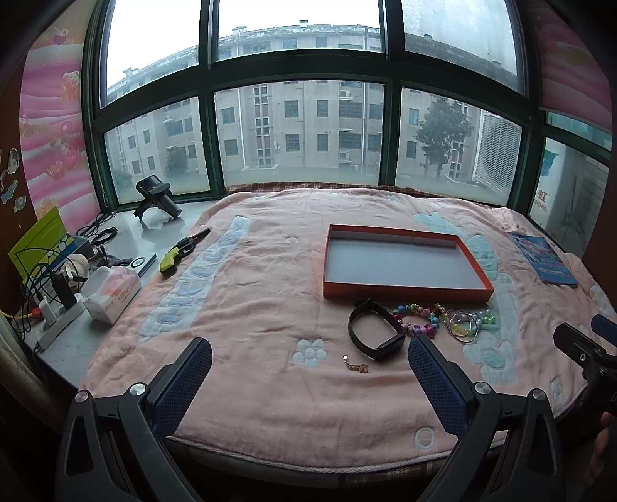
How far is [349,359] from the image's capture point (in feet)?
0.887

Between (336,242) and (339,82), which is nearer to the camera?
(336,242)

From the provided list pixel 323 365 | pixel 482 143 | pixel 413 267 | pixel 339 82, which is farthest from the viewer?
pixel 482 143

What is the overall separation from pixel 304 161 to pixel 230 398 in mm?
730

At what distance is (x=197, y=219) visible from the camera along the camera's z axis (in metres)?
0.670

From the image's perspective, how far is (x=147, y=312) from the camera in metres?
0.334

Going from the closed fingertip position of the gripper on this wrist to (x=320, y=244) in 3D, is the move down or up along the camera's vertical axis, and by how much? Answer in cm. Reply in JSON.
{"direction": "up", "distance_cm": 8.5}

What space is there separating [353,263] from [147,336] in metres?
0.375

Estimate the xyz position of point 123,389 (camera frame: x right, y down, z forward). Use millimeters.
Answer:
(-250, 162, 214)

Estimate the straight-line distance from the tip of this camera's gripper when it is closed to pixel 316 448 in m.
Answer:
0.147

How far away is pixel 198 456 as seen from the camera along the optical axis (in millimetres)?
170

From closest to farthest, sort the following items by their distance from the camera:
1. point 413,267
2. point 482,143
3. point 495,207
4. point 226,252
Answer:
point 413,267 < point 226,252 < point 482,143 < point 495,207

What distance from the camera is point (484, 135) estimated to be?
591 millimetres

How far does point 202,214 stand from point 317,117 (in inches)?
18.47

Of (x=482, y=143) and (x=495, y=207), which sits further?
(x=495, y=207)

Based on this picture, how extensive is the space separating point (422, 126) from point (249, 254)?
686mm

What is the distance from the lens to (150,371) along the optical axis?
24.5 cm

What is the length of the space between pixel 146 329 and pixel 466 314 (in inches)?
19.57

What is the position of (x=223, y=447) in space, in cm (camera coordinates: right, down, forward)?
(-8.7, 18.1, 17.8)

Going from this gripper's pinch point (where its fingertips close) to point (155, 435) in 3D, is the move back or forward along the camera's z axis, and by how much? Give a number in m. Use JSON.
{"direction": "back", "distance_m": 0.087}

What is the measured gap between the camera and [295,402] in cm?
22.3

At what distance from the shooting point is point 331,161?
29.12 inches

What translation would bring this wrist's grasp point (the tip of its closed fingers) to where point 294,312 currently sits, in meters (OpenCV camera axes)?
(-0.021, 0.028, 0.203)

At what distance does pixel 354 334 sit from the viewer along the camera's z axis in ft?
0.947

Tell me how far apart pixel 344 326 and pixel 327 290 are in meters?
0.065

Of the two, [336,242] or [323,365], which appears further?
[336,242]

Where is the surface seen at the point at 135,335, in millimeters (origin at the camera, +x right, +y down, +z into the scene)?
(-275, 106, 292)
